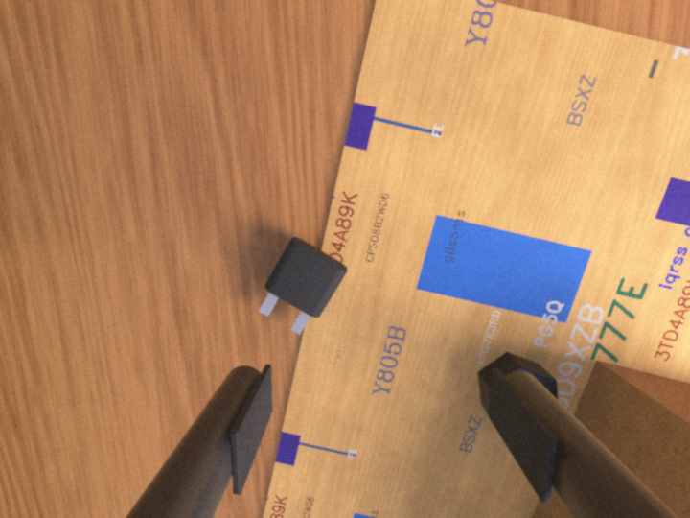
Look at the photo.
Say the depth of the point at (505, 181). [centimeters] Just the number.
20.4

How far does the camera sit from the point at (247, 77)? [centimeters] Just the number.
19.9

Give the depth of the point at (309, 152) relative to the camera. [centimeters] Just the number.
20.5

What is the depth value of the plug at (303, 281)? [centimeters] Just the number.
19.9

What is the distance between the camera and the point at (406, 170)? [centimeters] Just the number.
20.4

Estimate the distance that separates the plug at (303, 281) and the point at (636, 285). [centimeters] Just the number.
20.0

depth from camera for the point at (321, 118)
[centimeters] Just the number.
20.2

